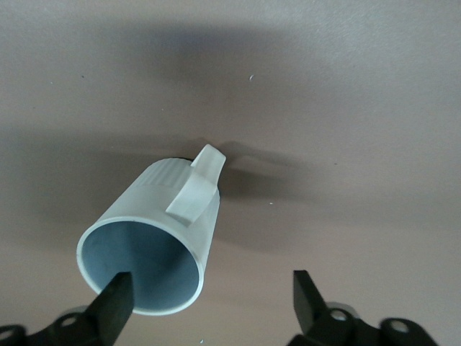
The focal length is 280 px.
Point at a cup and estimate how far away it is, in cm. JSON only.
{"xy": [166, 198], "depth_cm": 18.5}
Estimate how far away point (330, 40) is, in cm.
19.9
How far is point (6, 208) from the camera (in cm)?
30.0
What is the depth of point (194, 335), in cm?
36.1
